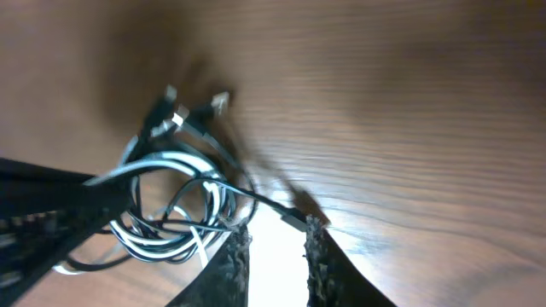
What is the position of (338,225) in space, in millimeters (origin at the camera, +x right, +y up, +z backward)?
(49, -53, -199)

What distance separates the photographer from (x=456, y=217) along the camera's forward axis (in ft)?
0.58

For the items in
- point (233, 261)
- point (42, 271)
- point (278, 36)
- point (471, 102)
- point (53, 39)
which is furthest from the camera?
point (53, 39)

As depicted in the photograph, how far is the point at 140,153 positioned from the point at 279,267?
132mm

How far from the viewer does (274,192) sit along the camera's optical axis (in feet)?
0.69

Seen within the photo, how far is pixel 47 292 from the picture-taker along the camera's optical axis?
28.3cm

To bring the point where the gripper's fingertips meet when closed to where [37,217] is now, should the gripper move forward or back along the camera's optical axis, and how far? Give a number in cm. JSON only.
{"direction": "forward", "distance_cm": 2.9}

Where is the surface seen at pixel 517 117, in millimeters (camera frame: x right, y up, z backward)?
(149, 21, -166)

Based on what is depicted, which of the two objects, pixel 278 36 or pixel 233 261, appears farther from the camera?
pixel 278 36

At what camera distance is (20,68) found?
26.7cm

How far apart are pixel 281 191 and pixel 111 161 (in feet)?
0.52

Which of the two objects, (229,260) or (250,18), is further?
(250,18)

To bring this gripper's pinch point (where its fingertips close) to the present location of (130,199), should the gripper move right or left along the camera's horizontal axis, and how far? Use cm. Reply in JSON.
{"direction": "left", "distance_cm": 8.9}

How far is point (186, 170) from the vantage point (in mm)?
187

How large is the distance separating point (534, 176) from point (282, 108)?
162mm

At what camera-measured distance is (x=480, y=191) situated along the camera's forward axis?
0.570 feet

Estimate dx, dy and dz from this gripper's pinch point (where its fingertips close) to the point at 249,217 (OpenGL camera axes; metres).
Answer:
(-0.016, -0.016, -0.122)

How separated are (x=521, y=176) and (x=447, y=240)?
58mm

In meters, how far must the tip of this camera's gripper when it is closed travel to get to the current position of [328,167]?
0.11

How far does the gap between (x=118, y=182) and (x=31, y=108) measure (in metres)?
0.18

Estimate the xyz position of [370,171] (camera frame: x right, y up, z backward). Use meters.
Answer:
(0.069, -0.013, -0.190)

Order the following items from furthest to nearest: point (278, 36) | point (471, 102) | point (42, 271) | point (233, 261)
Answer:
point (278, 36) → point (471, 102) → point (42, 271) → point (233, 261)

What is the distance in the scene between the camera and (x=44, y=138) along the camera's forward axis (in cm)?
26.6

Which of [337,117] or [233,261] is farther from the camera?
[337,117]

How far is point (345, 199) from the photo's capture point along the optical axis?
19.6 centimetres

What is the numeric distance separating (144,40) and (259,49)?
0.332ft

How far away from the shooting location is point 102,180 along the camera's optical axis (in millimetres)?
162
